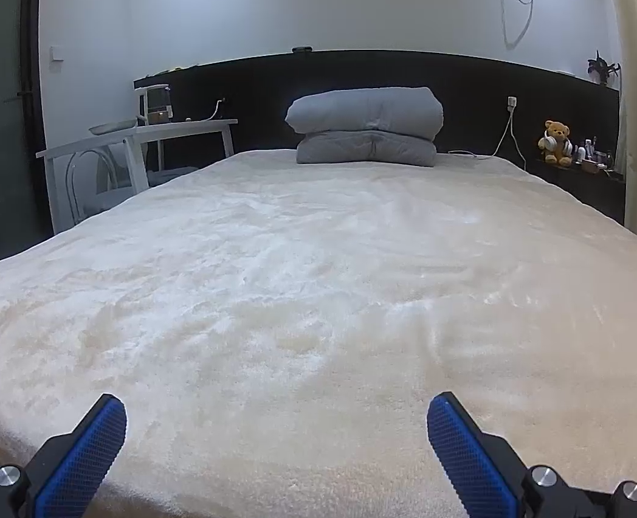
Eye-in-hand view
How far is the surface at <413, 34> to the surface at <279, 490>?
Approximately 218.3 cm
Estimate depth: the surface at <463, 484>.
Approximately 8.1 cm
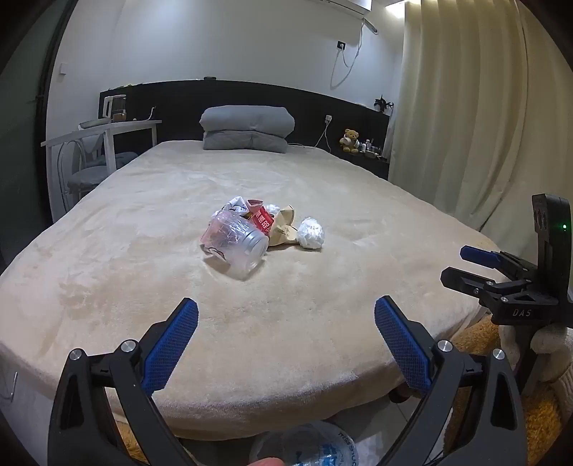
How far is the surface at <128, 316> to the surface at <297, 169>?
Approximately 94.3 cm
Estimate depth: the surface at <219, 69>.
Approximately 147.2 cm
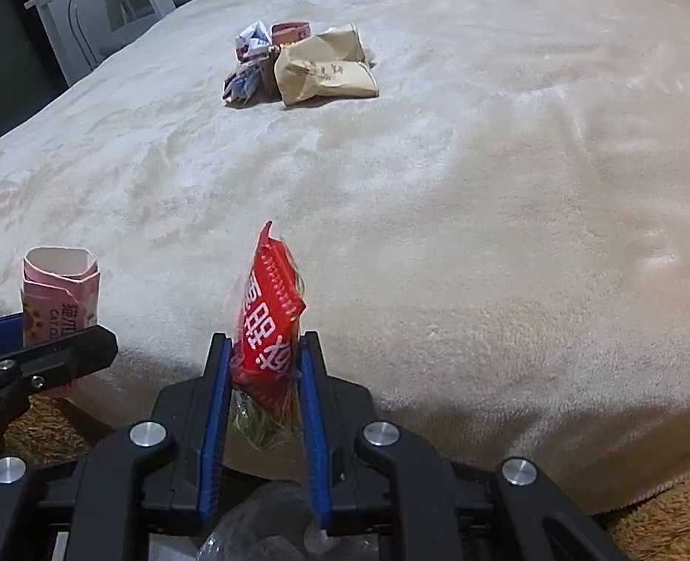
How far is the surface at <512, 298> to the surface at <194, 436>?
Approximately 18.2 cm
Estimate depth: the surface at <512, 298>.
Approximately 22.1 cm
